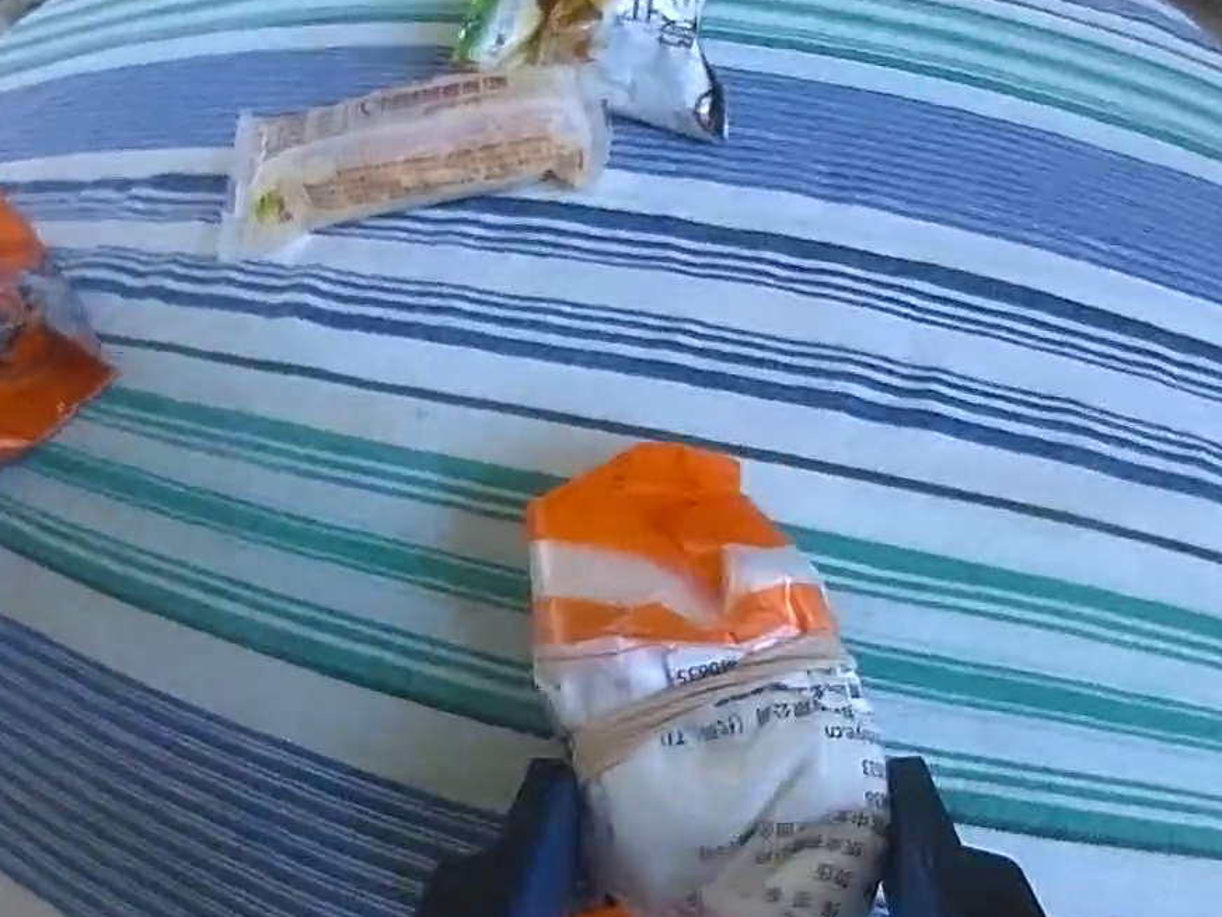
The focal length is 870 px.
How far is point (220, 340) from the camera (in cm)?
16.8
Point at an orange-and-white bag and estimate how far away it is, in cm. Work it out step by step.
Position in the image: (694, 669)
Opposite edges: (584, 790), (884, 795)
Apparent span = √((884 − 584)² + (795 − 790)²) = 300 px
Real span ≈ 3.8 cm
Depth = focal length × real span ÷ apparent span = 870 × 3.8 ÷ 300 = 11.0 cm
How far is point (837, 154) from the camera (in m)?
0.19
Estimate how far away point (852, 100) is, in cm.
19.9
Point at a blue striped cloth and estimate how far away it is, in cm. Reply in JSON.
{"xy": [1036, 320], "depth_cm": 17.1}
